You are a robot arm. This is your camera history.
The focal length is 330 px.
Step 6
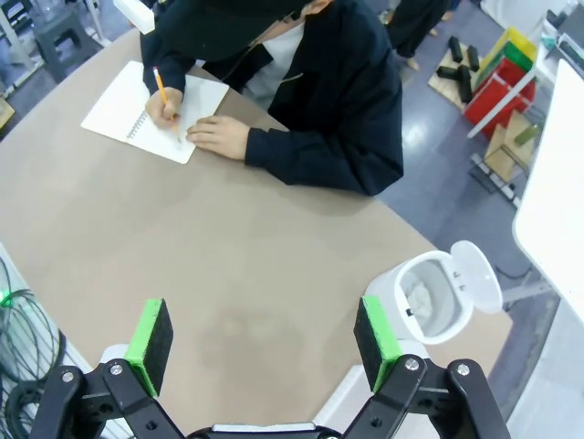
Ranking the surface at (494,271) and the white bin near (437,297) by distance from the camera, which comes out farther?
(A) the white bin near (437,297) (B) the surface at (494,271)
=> (B)
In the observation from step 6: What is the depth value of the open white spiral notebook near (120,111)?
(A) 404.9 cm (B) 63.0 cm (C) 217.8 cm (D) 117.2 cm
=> (B)
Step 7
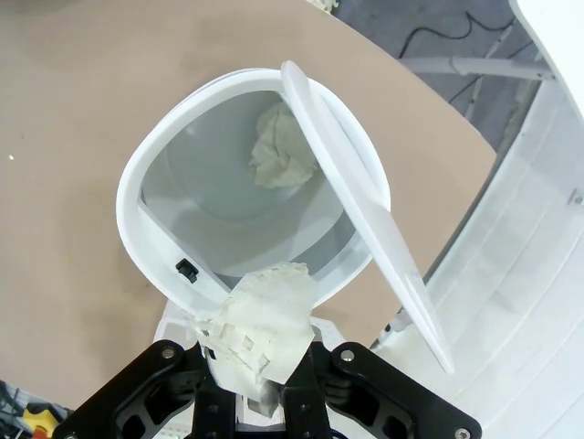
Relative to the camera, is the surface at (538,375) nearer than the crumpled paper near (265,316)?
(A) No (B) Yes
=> (A)
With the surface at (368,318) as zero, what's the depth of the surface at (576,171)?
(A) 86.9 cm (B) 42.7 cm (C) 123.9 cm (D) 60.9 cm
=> (D)
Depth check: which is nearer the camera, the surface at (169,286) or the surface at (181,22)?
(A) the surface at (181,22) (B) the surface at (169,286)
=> (B)
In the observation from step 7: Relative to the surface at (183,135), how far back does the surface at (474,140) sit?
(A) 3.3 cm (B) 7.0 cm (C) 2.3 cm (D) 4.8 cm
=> (B)
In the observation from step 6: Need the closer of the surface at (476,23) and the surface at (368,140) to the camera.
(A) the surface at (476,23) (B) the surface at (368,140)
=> (B)
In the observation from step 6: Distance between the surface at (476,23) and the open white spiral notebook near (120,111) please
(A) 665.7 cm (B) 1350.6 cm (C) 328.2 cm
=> (C)
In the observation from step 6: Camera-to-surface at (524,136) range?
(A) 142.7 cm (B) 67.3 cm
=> (A)
